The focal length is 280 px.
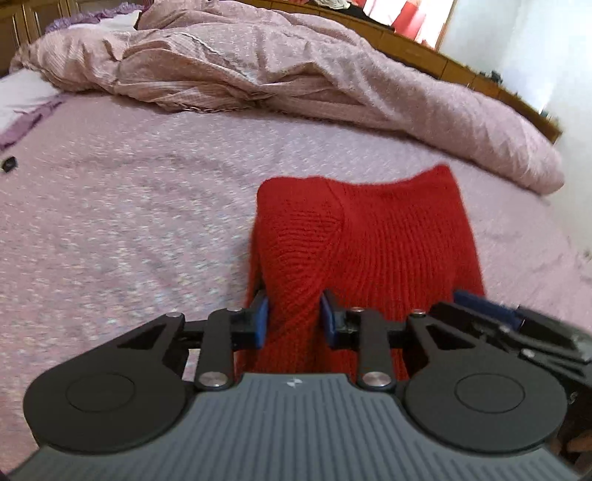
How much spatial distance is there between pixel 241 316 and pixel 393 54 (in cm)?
241.6

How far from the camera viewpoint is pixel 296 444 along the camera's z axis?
0.041 m

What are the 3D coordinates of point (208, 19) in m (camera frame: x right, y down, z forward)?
(-0.268, -0.654, 0.632)

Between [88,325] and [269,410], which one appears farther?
[88,325]

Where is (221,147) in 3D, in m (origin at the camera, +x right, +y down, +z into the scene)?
(-0.114, -0.131, 0.400)

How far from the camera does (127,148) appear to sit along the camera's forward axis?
345mm

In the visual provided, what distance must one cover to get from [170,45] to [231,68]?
139mm

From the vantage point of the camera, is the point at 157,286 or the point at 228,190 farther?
the point at 228,190

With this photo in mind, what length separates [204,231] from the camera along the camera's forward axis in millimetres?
271

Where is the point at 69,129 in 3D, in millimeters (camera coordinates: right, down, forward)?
(-416, -190, 356)

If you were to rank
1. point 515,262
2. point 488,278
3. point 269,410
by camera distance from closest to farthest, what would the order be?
point 269,410
point 488,278
point 515,262

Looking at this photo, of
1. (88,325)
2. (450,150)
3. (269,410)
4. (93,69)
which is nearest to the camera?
(269,410)

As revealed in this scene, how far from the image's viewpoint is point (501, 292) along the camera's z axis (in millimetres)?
311

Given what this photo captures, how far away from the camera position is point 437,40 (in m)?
1.905

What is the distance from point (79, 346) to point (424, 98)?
27.65 inches

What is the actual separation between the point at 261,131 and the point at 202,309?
351 millimetres

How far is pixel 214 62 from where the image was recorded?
18.12 inches

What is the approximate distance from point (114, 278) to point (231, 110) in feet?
1.366

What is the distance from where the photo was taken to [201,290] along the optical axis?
22.4 centimetres

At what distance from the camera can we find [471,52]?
1878 millimetres

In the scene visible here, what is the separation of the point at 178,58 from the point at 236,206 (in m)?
0.360

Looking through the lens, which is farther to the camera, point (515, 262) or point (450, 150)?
point (450, 150)

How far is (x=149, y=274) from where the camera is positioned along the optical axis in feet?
0.722
